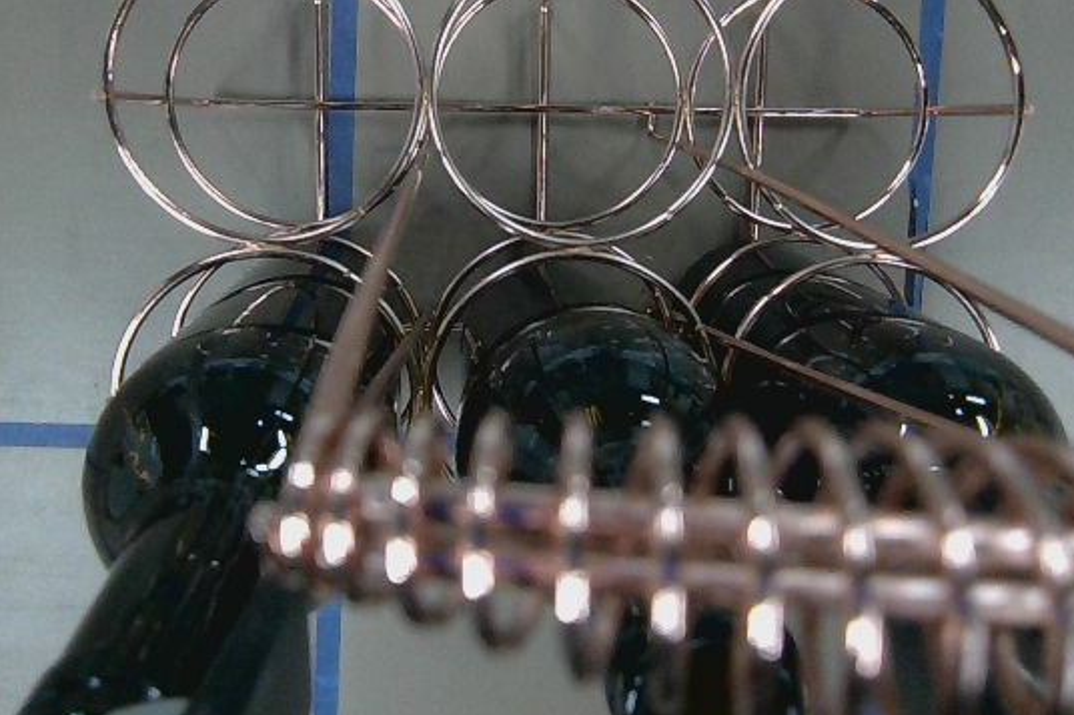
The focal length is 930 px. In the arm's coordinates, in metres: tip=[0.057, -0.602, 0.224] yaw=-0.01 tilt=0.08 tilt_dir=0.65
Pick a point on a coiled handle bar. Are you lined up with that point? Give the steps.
Coiled handle bar: at (672, 543)
Where the gripper would land: (585, 594)
Gap right in the picture ~ 0.009 m
Gap up in the picture ~ 0.019 m
Picture right, in the arm's axes = (cos(yaw), sin(yaw)) = (cos(-0.01), sin(-0.01)) = (1.000, -0.010)
Picture up, in the arm's axes = (-sin(yaw), cos(yaw)) = (0.010, 1.000)
Move = gap right * picture right + gap up * picture up = 0.009 * (1.000, -0.010) + 0.019 * (0.010, 1.000) = (0.009, 0.019) m
Goal = tip + move = (0.057, -0.602) + (0.009, 0.019) = (0.066, -0.583) m
Distance to move = sqrt(0.009**2 + 0.019**2) = 0.021 m
Lined up (within 0.02 m)? 0.021 >= 0.02, so no
